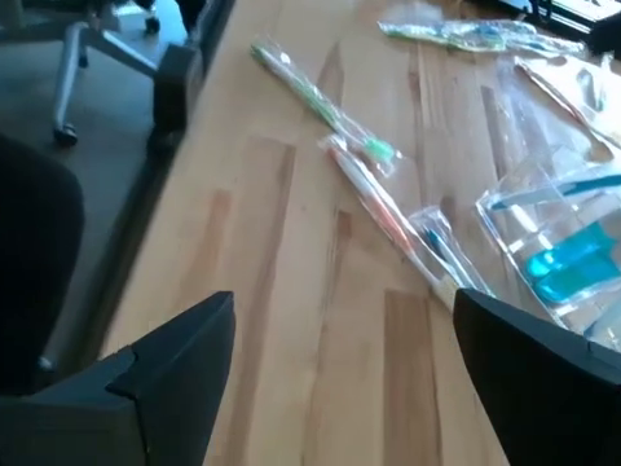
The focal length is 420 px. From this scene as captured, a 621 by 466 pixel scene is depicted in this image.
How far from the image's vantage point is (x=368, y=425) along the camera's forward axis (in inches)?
10.55

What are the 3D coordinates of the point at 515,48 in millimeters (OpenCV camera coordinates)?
(299, -269, 603)

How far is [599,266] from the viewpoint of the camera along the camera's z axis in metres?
0.330

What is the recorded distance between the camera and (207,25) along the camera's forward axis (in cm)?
42.4

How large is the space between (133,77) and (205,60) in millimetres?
1172

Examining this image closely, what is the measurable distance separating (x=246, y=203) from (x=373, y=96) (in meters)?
0.209

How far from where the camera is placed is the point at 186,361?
0.240ft

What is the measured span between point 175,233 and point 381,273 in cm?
16.0

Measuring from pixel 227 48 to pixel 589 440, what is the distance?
43.2 centimetres

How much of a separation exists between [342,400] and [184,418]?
0.216 metres

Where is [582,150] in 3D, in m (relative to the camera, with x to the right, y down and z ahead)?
(0.349, -0.105, 0.529)

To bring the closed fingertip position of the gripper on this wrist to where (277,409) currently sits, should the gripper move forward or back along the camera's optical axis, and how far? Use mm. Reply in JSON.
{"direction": "forward", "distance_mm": 147}

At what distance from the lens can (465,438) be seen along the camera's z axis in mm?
283

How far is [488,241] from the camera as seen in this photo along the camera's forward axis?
1.289ft

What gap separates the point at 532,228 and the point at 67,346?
414mm

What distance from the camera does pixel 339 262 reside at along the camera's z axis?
32.9 cm

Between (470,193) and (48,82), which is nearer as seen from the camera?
(470,193)

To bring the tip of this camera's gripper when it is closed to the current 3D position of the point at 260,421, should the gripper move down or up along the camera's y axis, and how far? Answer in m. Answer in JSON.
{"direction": "down", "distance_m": 0.094}

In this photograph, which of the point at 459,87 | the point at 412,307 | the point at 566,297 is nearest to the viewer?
the point at 412,307

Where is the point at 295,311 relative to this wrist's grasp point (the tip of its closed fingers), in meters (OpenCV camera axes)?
(-0.021, 0.037, 0.186)

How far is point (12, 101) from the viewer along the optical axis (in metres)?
1.217

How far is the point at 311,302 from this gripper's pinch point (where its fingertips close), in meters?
0.197

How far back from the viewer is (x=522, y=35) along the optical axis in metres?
0.613

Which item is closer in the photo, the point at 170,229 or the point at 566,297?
the point at 170,229

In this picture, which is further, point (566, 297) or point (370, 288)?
point (566, 297)

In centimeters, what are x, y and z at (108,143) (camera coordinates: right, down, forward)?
(-60.6, -26.9, 124.8)

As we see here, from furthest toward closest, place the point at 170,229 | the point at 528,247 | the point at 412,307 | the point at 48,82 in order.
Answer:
the point at 48,82 → the point at 528,247 → the point at 412,307 → the point at 170,229
